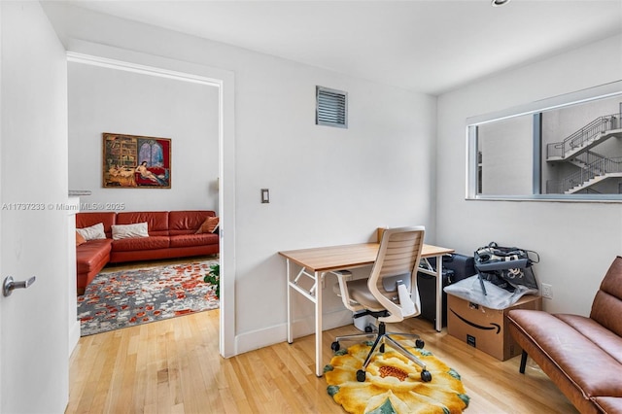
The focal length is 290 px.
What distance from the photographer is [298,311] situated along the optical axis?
8.38 ft

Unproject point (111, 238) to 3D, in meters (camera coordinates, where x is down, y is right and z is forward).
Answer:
(0.56, -3.51, 5.05)

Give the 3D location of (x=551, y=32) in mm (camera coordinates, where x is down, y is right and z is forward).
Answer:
(-1235, 1702, 2033)

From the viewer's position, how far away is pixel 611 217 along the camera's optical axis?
2.10m

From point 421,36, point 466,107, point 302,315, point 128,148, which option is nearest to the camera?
point 421,36

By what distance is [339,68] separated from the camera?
2.64 meters

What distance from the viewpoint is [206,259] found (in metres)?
5.49

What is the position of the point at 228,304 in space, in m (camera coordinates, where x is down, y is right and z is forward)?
(0.76, -0.64, 2.23)

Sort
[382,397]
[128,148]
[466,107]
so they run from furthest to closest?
[128,148]
[466,107]
[382,397]

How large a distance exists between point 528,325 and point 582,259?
3.05 ft

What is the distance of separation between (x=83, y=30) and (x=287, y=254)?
2005 mm

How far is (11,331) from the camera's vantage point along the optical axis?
1.03 meters

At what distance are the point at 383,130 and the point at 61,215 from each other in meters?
2.72

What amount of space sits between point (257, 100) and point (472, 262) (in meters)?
2.44

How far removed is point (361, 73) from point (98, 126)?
515 centimetres

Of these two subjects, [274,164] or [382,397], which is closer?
[382,397]

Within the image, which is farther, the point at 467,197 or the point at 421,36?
the point at 467,197

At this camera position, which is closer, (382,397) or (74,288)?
(382,397)

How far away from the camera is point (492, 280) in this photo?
244 cm

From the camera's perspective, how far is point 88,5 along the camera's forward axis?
68.4 inches

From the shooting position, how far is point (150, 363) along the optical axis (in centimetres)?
210

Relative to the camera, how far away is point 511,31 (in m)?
2.03

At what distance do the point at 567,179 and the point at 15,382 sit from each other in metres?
3.57
